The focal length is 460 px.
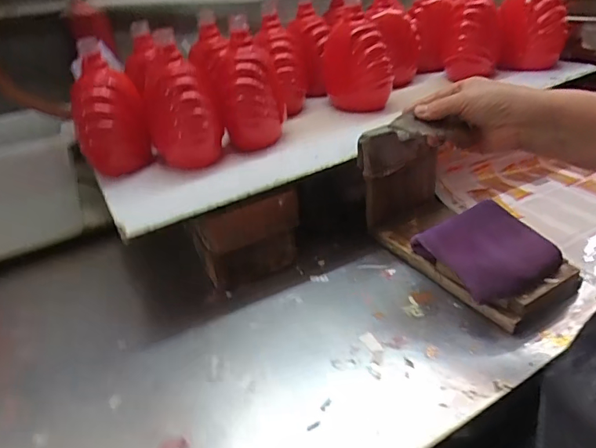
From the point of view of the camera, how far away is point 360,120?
29.72 inches

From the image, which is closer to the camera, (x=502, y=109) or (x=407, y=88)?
(x=502, y=109)

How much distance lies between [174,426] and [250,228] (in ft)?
0.770

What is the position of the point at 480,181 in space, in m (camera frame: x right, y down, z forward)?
(0.291, -0.067, 0.736)

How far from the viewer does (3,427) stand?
1.440 ft

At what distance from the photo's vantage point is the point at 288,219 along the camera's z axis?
59.1cm

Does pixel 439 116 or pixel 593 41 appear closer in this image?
pixel 439 116

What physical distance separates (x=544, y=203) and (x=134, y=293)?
59.7 centimetres

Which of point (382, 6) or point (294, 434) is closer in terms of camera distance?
point (294, 434)

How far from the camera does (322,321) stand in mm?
526

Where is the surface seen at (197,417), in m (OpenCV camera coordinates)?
(-0.093, 0.181, 0.430)

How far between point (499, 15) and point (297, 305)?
0.611 metres

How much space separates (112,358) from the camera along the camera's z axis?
1.675 feet

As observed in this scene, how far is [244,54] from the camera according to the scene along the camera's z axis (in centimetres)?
63.1

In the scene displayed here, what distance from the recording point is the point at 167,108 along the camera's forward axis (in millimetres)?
591

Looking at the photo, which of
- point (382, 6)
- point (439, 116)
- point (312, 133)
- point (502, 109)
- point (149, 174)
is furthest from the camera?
point (382, 6)

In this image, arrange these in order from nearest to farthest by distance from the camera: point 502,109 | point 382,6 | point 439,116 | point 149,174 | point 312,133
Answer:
point 502,109 → point 439,116 → point 149,174 → point 312,133 → point 382,6

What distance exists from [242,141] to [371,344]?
0.350 meters

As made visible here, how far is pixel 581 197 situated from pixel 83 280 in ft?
2.382

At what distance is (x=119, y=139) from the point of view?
59.8 cm

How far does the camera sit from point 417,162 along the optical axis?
24.82 inches

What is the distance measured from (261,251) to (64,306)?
0.259 m

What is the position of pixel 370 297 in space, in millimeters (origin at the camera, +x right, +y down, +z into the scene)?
(88, 89, 554)
